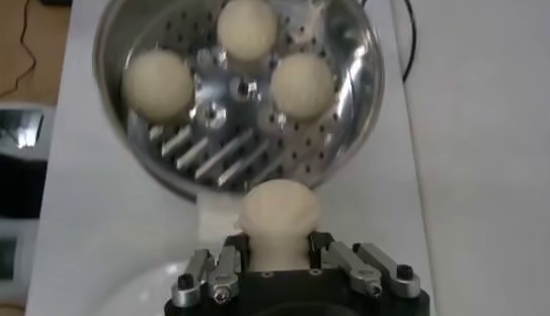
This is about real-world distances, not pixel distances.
How long would a straight line from point column 40, row 0 to point column 4, row 211 be? 0.986 m
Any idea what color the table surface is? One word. White
How far is point column 134, row 4 away from point column 388, row 205? 0.471 m
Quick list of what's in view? Gripper, perforated metal pan, pale round items, white surface, black cable
Q: distance between the steamer at pixel column 361, row 74 and point column 170, row 137? 0.230 m
Let me check the distance from point column 1, row 95 to point column 236, row 154. 1.314 m
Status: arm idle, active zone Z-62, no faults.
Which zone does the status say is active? The active zone is Z-62.
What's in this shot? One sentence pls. A robot gripper is at the bottom with a pale rounded item at its jaws, next to a metal pan with holes holding three pale round items on a white surface.
